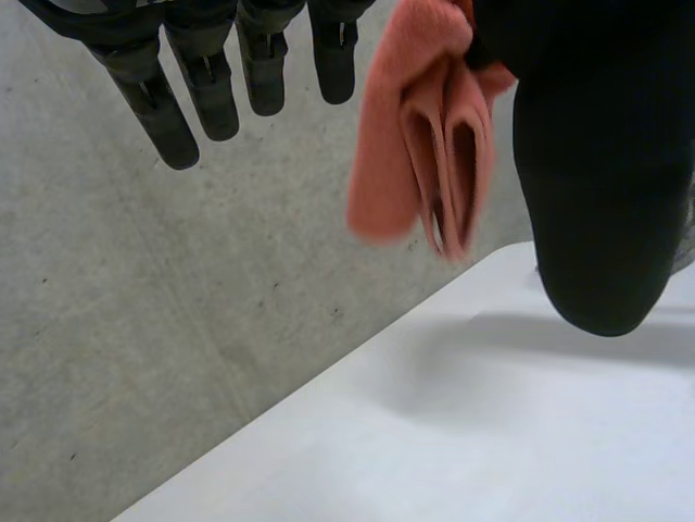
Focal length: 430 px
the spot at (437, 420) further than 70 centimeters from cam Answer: No.
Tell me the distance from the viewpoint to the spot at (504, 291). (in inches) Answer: 27.5 inches.
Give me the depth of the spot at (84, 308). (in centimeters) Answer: 55.8 centimeters.
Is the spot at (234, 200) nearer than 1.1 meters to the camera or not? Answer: Yes.
